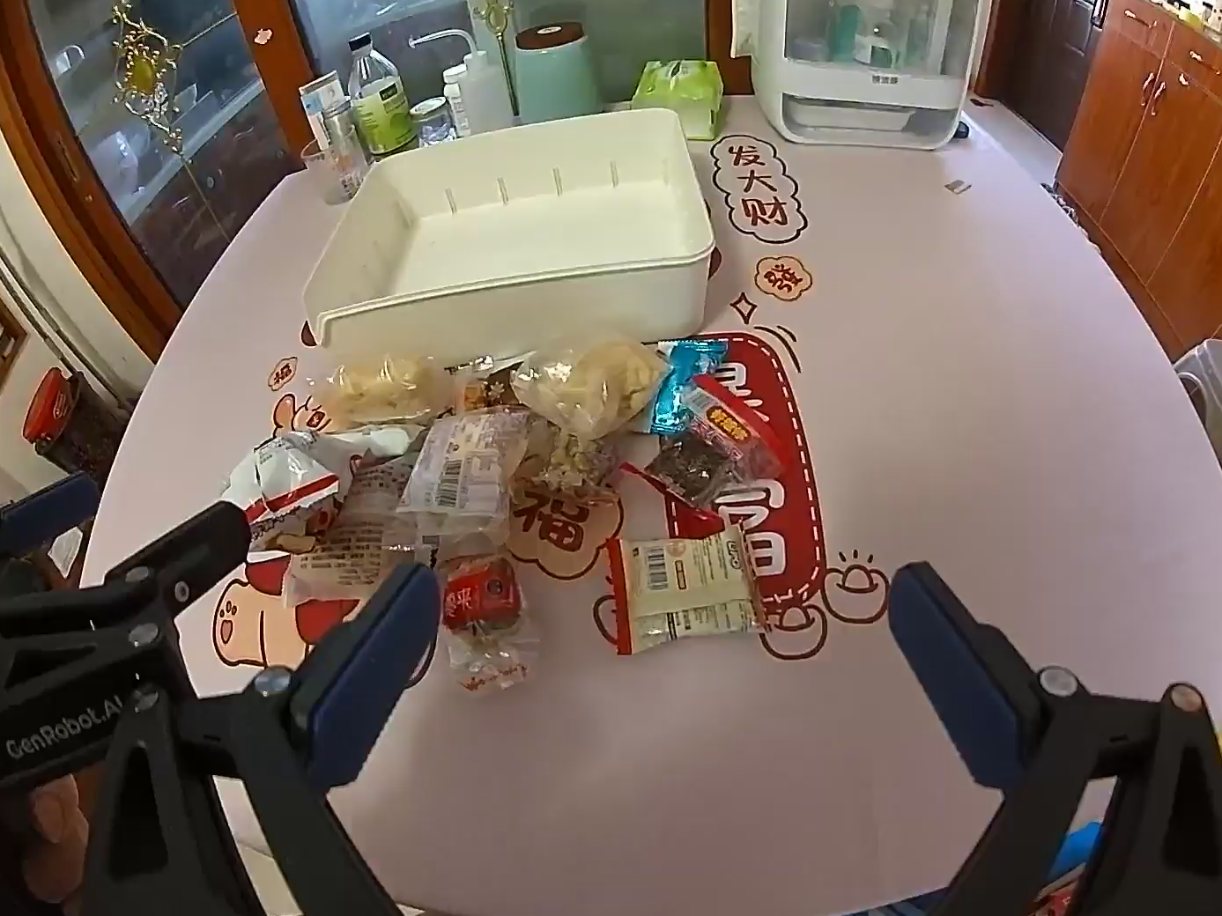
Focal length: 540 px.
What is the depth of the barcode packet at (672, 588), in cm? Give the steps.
Real size ≈ 8.0 cm
Edge pixels: (614, 597), (754, 577)
Apparent size = √((754 - 614)² + (597 - 577)²) = 141 px
Depth = focal length × real size / apparent size = 540 × 8.0 / 141 = 30.6 cm
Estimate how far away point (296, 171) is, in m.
0.702
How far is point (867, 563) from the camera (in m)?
0.302
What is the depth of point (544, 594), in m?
0.303
